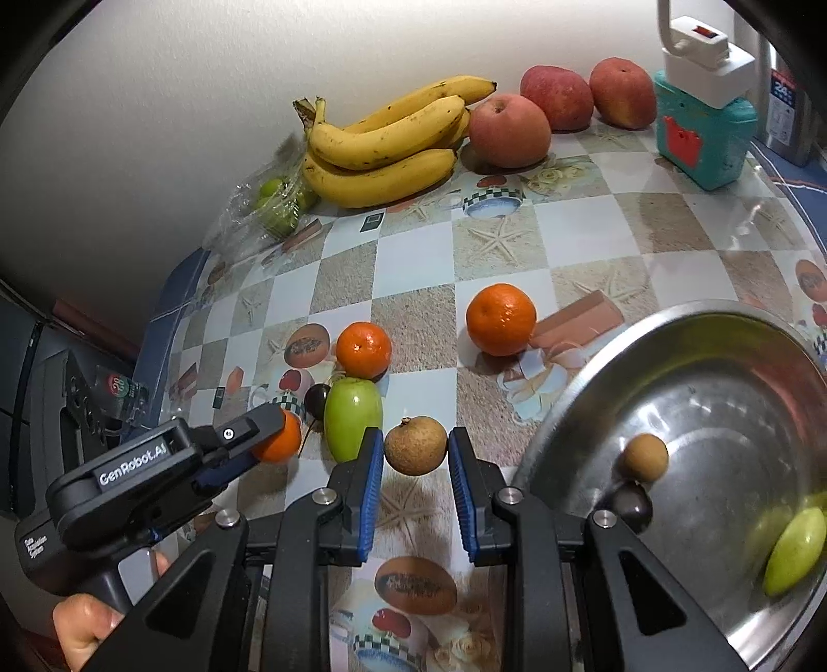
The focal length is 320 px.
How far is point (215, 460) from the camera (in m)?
0.127
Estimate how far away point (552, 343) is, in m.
0.174
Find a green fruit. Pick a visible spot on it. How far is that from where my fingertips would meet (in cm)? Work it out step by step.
Where the fingertips would meet: at (414, 443), depth ≈ 12.9 cm
Green fruit: at (354, 402), depth ≈ 18.1 cm
Forward = object depth - fingertip depth = 18.1 - 12.9 = 5.2 cm
Right of the fingertips ≈ -3.4 cm
Down from the fingertips ≈ -0.9 cm
Distance = √(forward² + right² + down²) = √(5.2² + (-3.4)² + (-0.9)²) = 6.3 cm
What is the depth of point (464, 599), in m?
0.139
